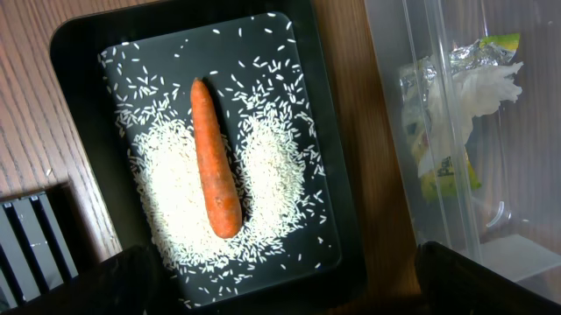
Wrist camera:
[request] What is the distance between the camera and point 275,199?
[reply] about 0.268 meters
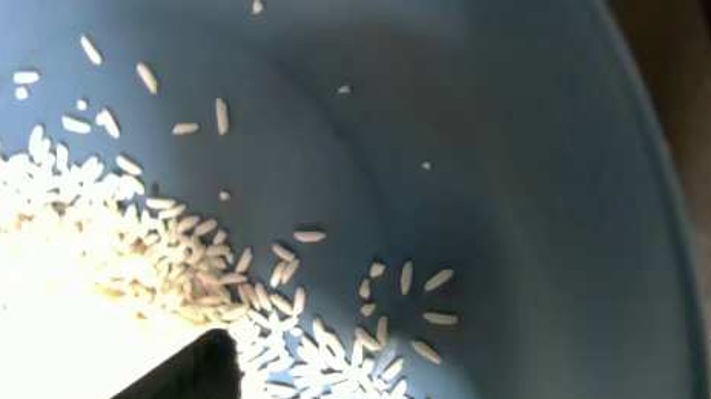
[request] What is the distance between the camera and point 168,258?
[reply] about 0.112 meters
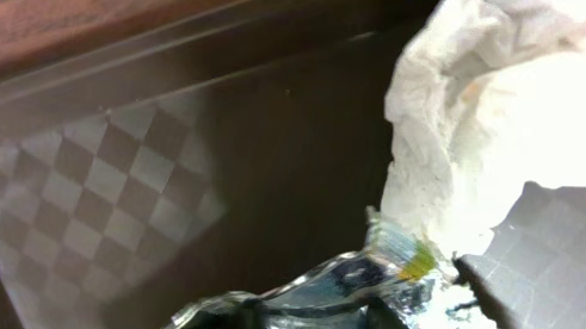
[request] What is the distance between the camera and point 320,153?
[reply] about 0.115 meters
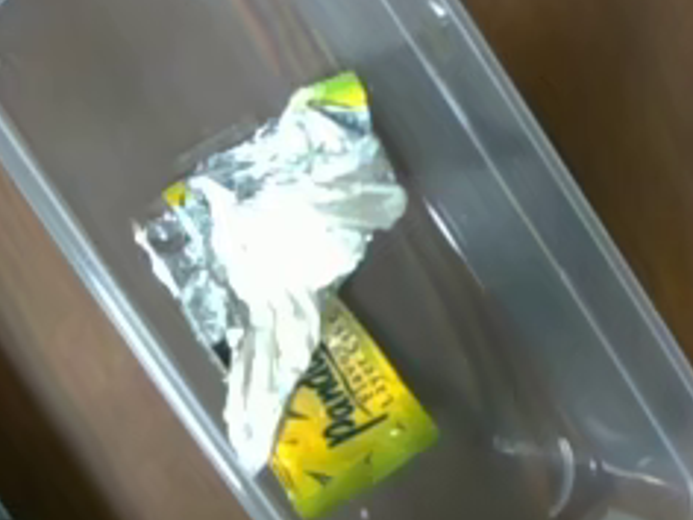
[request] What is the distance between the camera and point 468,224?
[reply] about 0.363 meters
